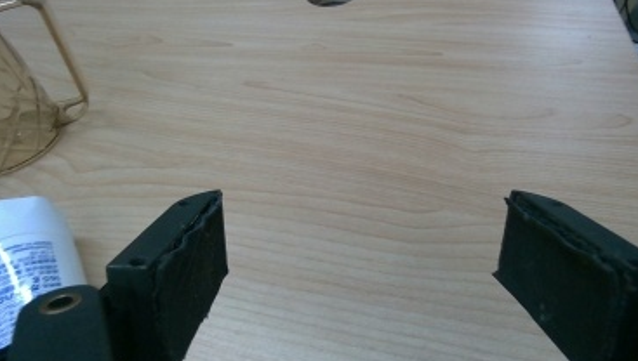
From the lens, the tube located at (9, 262) is about 15 centimeters away.
The direct distance between the spot at pixel (178, 186) and the tube located at (9, 262) works out to 9 centimeters.
The real-world distance between the spot at pixel (572, 346) and the spot at pixel (44, 113) is approximately 30 centimeters.
The distance from the camera to the spot at pixel (631, 89) is 24 centimeters.
Between the spot at pixel (511, 98) and the spot at pixel (473, 30), the distance is 9 centimeters.
In camera coordinates, the spot at pixel (511, 98) has a depth of 24 centimeters.
The range from the camera to the spot at pixel (473, 30) is 31 centimeters.
As for the spot at pixel (178, 186) and the spot at pixel (572, 346), the farther away is the spot at pixel (178, 186).
